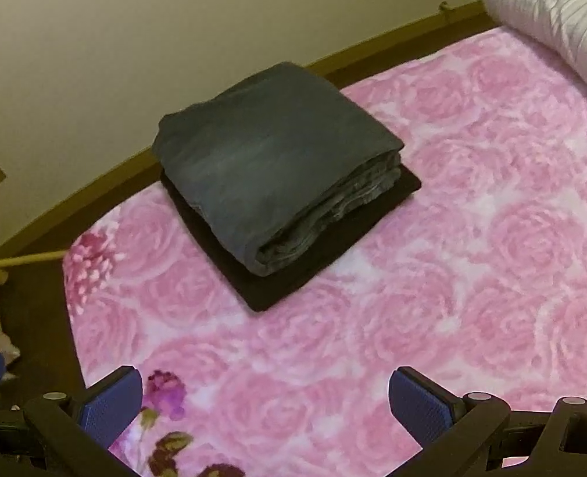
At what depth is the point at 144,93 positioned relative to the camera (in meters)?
1.28

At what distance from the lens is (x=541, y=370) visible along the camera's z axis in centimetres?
39.3

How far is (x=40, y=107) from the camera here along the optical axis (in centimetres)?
111.9

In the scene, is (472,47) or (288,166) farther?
(472,47)

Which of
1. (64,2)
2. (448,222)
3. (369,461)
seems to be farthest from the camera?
(64,2)

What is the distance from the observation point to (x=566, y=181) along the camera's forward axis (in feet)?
1.70

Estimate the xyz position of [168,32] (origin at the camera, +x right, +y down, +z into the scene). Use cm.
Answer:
(-37.1, -63.8, 118.3)

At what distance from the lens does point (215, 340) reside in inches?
18.40

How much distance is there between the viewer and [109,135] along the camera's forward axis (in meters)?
1.32

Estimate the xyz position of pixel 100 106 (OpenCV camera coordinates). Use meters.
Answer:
(-0.605, -0.429, 1.232)

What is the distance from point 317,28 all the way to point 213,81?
0.42 meters

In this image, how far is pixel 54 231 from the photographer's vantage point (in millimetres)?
1388

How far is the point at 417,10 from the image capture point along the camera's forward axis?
1.53 m

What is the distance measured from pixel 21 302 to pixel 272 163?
3.992 ft

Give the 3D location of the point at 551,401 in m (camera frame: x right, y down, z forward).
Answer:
(0.275, 0.164, 0.372)

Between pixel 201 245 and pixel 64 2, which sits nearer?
pixel 201 245

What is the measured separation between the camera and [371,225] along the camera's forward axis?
51.1 cm

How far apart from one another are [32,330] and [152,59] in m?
0.94

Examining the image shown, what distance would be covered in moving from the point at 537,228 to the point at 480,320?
0.510 feet

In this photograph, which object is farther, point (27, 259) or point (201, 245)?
point (27, 259)

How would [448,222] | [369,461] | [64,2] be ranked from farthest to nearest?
[64,2] > [448,222] > [369,461]

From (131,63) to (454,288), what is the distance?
3.805 ft

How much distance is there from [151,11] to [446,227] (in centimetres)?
107.3
